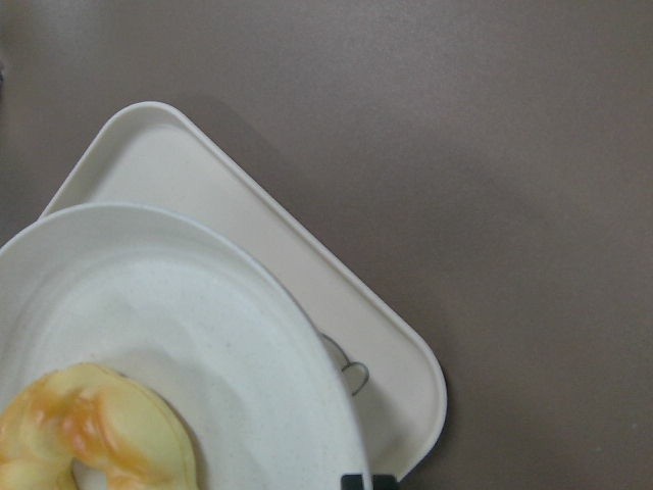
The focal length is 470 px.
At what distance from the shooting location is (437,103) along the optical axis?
21.2 centimetres

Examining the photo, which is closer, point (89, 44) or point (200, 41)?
point (200, 41)

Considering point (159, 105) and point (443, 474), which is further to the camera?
point (159, 105)

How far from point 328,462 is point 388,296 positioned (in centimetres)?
7.8

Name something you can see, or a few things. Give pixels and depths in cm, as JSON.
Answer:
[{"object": "plate", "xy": [154, 295], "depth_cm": 20.0}, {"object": "donut", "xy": [91, 428], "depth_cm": 18.4}]

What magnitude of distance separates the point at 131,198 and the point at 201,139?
0.179 ft

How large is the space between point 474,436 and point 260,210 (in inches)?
5.61

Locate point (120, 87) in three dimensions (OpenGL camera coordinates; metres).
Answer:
(-0.118, 0.089, -0.268)

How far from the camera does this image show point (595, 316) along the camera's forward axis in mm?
189

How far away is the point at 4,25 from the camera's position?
29.9 cm

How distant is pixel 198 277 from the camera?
190 millimetres

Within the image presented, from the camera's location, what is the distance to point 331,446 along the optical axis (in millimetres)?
165

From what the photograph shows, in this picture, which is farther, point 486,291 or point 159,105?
point 159,105

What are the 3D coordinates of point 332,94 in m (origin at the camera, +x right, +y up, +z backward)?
(0.002, 0.072, -0.228)

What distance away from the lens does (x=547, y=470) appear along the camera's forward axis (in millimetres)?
192

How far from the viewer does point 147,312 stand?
20.3 cm

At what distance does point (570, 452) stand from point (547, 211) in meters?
0.10

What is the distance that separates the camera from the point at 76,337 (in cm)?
21.6
